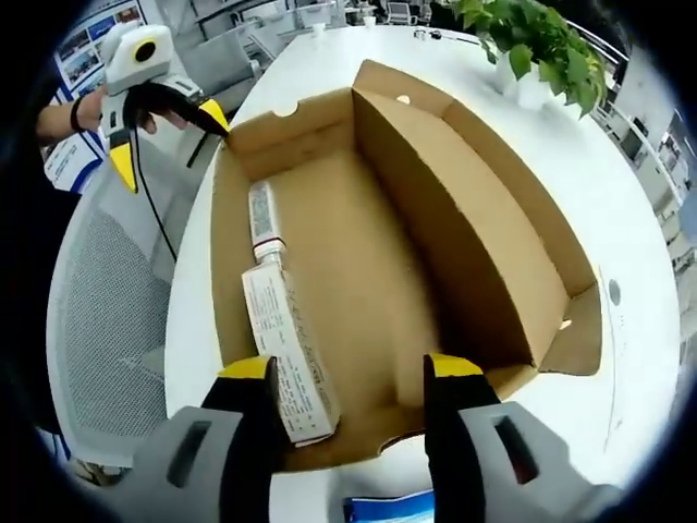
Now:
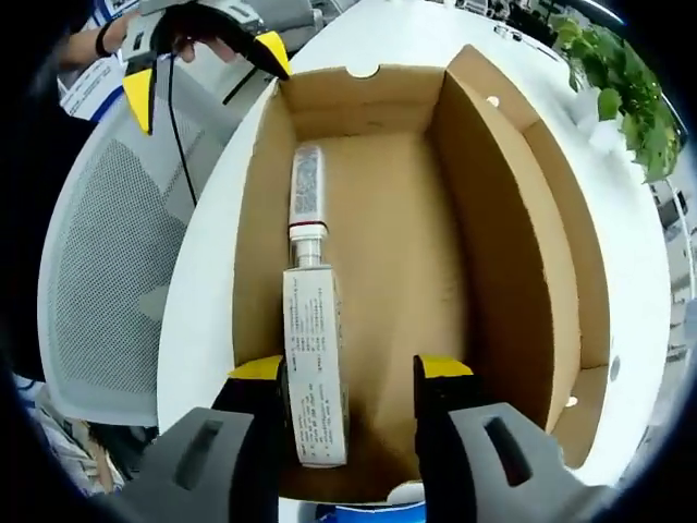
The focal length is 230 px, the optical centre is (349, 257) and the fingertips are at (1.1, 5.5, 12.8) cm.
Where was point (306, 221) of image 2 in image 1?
[265, 240]
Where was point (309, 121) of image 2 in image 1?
[256, 163]
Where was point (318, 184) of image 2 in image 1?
[270, 210]
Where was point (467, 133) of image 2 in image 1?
[379, 133]
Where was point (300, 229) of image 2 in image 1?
[261, 247]
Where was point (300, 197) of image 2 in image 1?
[257, 224]
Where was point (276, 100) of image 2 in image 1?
[224, 152]
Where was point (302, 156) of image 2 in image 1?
[254, 192]
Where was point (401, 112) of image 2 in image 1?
[327, 135]
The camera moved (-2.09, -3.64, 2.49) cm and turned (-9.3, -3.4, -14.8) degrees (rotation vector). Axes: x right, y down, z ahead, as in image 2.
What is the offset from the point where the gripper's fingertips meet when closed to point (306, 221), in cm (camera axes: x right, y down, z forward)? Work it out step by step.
Match in image 1: (265, 240)
Lens distortion: small
With the camera's turn undone = (265, 240) rotated by (9.3, 3.4, 14.8) degrees = (290, 183)
Disparity in y = 183 - 221 = -38 px
Pixels from centre = 183 - 257 = -74 px
Depth = (focal length · move down - pixels from centre · move ahead) / disparity = (230 · (-3.64) - (-74) · 2.49) / (-38) = (-837.2 - (-184.26)) / (-38) = -652.94 / (-38) = 17.2 cm
Right of the camera = (x - centre x) · depth / focal length = (306 - 349) · 17.2 / 230 = -3.2 cm
Down from the camera = (y - centre y) · depth / focal length = (221 - 257) · 17.2 / 230 = -2.7 cm
From the fingertips = (right, down, depth) - fingertips = (-3.2, -2.7, 17.2) - (1.1, 5.5, 12.8) = (-4.3, -8.2, 4.4) cm
Is that point where the fingertips would close? no
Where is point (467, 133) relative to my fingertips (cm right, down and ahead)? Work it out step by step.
Match in image 1: (379, 133)
Lens distortion: too large to triangulate
Estimated depth ≈ 14.1 cm
Right of the camera ≈ 9.1 cm
Down from the camera ≈ -9.5 cm
From the fingertips = (right, down, depth) - fingertips = (9.1, -9.5, 14.1) - (1.1, 5.5, 12.8) = (8.0, -15.0, 1.3) cm
Is that point where the fingertips would close? no
